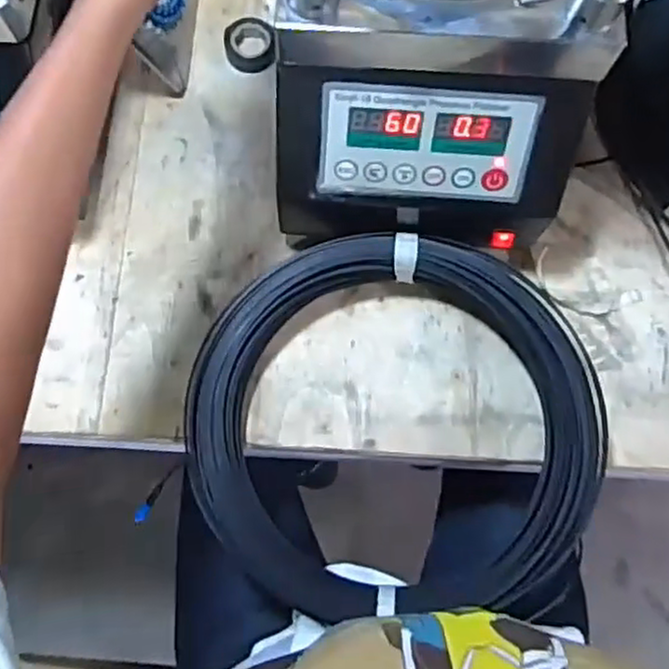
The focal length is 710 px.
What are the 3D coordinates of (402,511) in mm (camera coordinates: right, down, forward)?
(116, 305, 1278)

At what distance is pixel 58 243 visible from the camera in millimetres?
350

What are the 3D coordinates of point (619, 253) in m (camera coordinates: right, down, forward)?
(0.260, -0.075, 0.664)

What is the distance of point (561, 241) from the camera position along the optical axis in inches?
26.19

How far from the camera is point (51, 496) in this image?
4.078 feet

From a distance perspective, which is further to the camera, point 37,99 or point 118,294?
point 118,294

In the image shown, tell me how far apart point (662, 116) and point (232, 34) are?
401mm

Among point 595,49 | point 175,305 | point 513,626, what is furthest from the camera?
point 175,305

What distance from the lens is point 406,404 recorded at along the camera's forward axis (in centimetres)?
61.6

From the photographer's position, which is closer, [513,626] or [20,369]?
[20,369]

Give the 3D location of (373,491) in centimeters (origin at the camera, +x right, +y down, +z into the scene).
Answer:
(6.7, 27.6, 129.4)

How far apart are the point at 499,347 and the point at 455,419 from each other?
0.248 feet

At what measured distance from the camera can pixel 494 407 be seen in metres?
0.630

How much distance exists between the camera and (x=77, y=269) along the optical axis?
645mm

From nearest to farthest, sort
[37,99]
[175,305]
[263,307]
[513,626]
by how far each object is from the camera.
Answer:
1. [37,99]
2. [513,626]
3. [263,307]
4. [175,305]

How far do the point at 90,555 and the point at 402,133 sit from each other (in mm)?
1057

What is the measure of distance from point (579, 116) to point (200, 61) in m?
0.388

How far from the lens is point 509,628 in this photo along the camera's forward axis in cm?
38.2

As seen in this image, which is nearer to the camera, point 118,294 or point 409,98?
point 409,98

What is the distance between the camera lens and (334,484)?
1316 mm

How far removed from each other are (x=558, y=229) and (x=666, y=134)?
119 millimetres

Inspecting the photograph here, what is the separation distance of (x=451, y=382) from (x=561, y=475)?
11.5 cm

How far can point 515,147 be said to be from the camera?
0.517 metres
